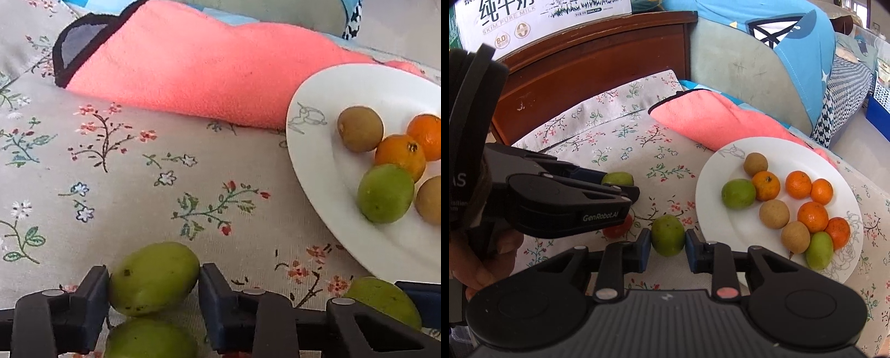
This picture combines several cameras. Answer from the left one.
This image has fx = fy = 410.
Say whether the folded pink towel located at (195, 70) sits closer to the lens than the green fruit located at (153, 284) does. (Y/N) N
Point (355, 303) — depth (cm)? 9.9 cm
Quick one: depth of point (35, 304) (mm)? 90 mm
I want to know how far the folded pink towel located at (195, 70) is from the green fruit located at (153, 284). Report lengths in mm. 159 mm
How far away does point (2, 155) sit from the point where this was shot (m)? 0.214 m
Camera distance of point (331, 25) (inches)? 15.2 in
